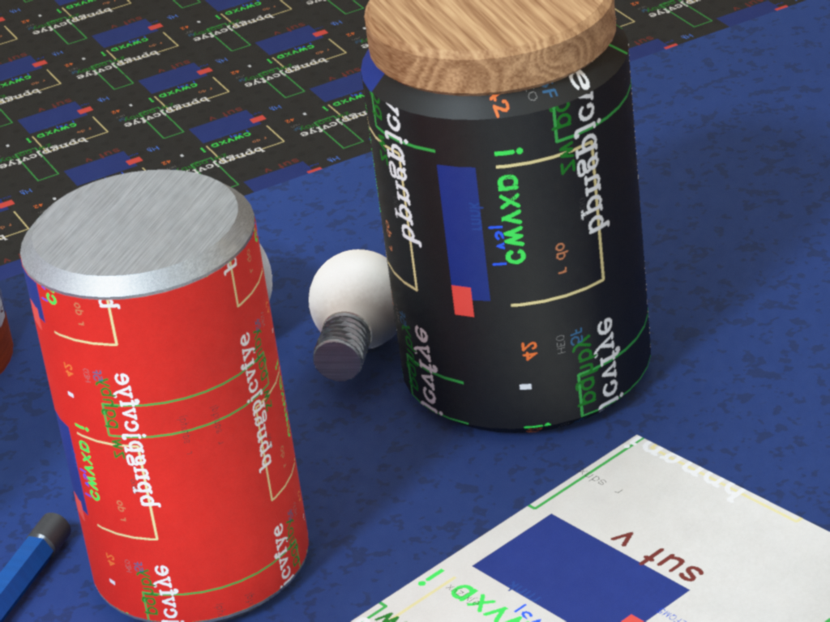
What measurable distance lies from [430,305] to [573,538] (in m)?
0.09

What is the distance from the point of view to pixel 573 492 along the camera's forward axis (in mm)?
788

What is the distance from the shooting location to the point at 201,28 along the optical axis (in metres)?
3.15

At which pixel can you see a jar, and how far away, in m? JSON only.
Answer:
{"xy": [509, 206], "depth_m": 0.766}

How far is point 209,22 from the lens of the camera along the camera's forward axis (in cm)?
316.1

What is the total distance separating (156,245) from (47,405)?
0.584 ft

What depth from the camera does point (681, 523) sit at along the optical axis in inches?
30.25

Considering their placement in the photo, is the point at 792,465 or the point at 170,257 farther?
the point at 792,465

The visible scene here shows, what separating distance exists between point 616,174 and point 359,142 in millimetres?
2082

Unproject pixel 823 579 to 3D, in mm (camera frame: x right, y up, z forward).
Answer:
(118, -78, 739)

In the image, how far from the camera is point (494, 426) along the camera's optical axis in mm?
811

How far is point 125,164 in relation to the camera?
9.417ft

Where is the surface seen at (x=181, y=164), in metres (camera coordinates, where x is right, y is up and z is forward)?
(-0.260, 0.163, 2.855)

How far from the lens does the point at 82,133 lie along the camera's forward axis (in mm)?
2947

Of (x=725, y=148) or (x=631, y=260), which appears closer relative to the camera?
(x=631, y=260)

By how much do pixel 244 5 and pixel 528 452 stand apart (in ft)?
7.98

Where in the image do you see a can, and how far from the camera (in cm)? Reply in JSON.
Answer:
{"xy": [168, 394], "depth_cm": 70.5}

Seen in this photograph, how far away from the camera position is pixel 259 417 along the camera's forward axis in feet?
2.38

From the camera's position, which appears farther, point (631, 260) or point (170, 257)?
point (631, 260)
